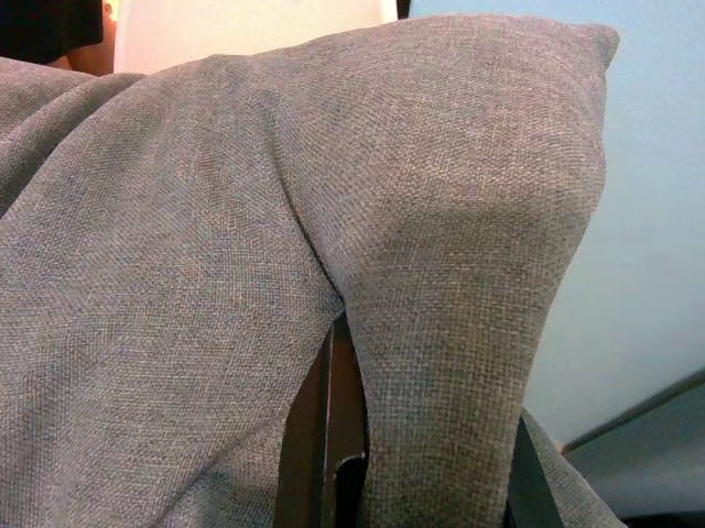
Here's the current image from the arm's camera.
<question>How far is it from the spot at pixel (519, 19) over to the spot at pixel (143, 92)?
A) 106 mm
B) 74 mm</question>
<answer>A</answer>
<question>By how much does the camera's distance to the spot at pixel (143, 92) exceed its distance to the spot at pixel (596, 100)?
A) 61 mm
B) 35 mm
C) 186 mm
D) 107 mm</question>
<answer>B</answer>
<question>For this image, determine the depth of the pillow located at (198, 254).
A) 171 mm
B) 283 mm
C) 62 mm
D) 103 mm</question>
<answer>D</answer>
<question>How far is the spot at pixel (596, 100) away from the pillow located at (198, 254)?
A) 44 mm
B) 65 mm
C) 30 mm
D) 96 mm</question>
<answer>D</answer>
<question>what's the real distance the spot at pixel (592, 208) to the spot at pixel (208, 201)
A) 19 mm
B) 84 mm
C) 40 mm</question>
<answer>B</answer>
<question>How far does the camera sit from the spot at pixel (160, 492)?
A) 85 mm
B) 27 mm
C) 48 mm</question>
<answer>A</answer>
